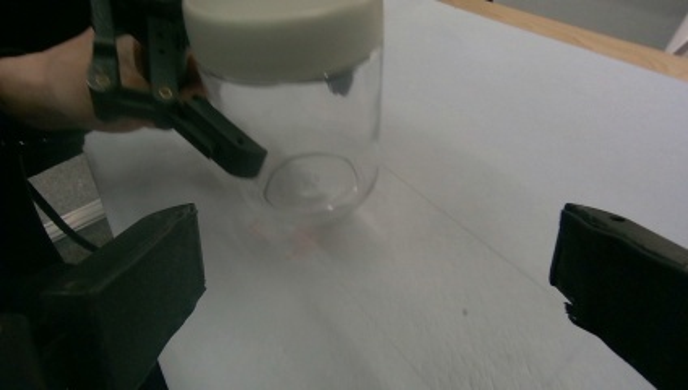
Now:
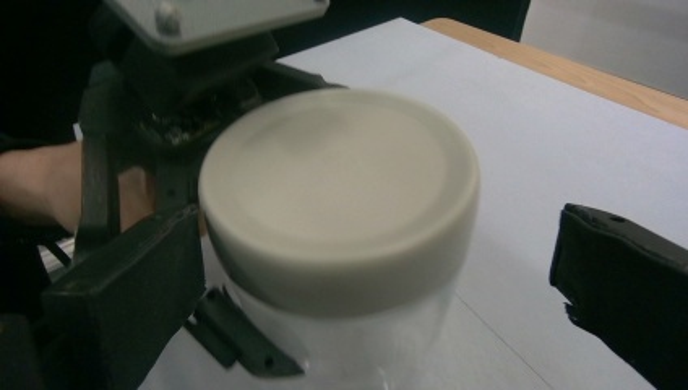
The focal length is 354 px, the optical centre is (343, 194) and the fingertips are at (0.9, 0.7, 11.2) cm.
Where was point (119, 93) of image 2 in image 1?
out of view
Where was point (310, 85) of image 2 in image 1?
out of view
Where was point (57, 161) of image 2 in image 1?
[54, 55]
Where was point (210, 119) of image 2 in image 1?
out of view
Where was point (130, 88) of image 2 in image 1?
out of view
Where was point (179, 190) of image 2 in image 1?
[168, 50]
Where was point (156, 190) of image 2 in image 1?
[146, 58]
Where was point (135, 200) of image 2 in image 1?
[128, 71]
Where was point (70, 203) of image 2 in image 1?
[72, 84]
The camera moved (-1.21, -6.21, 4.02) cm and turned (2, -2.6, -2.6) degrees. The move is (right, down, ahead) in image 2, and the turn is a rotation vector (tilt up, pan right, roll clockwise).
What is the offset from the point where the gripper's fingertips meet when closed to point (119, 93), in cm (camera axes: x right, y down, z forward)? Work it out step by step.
Same point in image 1: out of view, so can't triangulate
Estimated depth ≈ 12.0 cm
Right of the camera = (x − centre x) × depth / focal length = (119 − 343) × 12.0 / 354 = -7.6 cm
Down from the camera = (y − centre y) × depth / focal length = (93 − 194) × 12.0 / 354 = -3.4 cm
From the fingertips = (right, down, depth) − fingertips = (-7.6, -3.4, 12.0) − (0.9, 0.7, 11.2) = (-8.5, -4.1, 0.8) cm
If I closed now, would that point be between the fingertips? no
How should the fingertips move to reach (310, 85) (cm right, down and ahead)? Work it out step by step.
Same point in image 1: out of view, so can't triangulate
Estimated depth ≈ 15.6 cm
Right of the camera = (x − centre x) × depth / focal length = (310 − 343) × 15.6 / 354 = -1.5 cm
Down from the camera = (y − centre y) × depth / focal length = (85 − 194) × 15.6 / 354 = -4.8 cm
From the fingertips = (right, down, depth) − fingertips = (-1.5, -4.8, 15.6) − (0.9, 0.7, 11.2) = (-2.4, -5.5, 4.4) cm
If I closed now, would that point be between the fingertips? no
